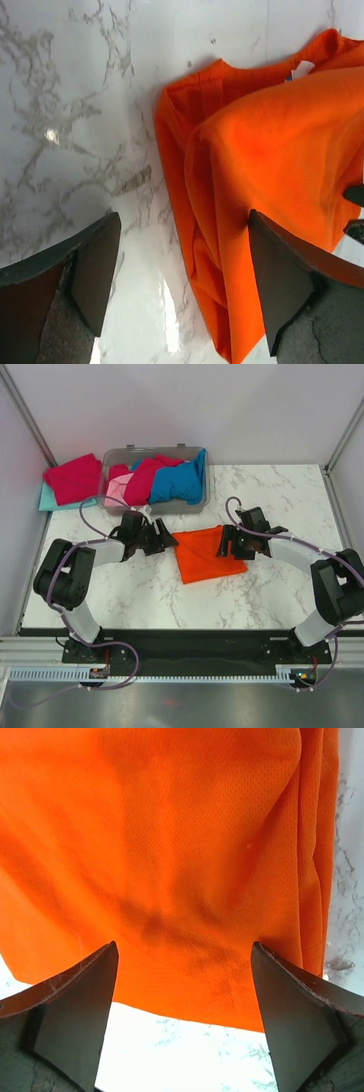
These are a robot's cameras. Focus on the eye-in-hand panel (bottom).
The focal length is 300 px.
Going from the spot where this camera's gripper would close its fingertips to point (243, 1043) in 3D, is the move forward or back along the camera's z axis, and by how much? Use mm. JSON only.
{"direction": "forward", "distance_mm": 58}

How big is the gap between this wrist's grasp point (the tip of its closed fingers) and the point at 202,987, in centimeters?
3.0

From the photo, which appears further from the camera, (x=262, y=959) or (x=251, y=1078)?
(x=251, y=1078)

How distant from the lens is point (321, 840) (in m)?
0.127

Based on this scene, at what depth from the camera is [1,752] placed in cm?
15.3

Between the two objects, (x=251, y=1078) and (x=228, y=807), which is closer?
(x=228, y=807)

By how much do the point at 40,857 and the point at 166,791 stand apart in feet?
0.307

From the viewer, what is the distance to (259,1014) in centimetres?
16.0

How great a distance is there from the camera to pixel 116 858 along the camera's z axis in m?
0.157

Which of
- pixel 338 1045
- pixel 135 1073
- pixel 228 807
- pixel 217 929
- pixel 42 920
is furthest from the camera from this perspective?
pixel 135 1073

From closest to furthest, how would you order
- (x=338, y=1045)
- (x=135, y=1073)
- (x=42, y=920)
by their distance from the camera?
(x=338, y=1045) → (x=42, y=920) → (x=135, y=1073)

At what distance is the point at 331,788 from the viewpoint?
122 millimetres

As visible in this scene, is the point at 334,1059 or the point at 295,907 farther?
the point at 295,907

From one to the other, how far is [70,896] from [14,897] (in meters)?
0.045

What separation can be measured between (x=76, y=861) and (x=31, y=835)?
0.035m

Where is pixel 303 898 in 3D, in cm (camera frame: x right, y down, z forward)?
(5.4, -0.5, 13.0)

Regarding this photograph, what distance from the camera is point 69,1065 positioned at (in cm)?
8.9

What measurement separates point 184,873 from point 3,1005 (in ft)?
0.305

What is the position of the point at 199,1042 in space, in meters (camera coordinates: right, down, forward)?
(0.013, 0.101, 0.225)

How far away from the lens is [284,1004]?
9.8cm

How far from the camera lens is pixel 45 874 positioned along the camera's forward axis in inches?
7.10

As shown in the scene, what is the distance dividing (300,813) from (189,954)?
3.46 inches

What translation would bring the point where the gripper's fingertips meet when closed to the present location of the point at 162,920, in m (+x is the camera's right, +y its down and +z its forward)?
(-0.011, -0.015, 0.011)

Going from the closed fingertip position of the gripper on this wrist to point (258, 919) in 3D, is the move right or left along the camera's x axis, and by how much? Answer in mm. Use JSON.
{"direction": "right", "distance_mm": 35}

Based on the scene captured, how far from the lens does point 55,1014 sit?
0.262 feet

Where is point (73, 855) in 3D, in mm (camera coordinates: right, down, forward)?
(-61, -31, 167)

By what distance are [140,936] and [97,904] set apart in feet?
0.103
